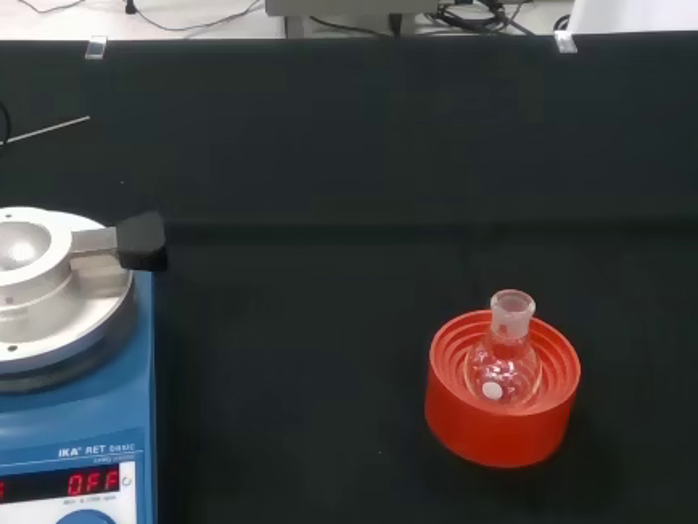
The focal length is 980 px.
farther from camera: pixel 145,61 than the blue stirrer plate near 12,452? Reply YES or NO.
YES
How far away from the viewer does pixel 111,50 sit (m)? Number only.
1.03
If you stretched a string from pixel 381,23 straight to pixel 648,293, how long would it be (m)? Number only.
1.70
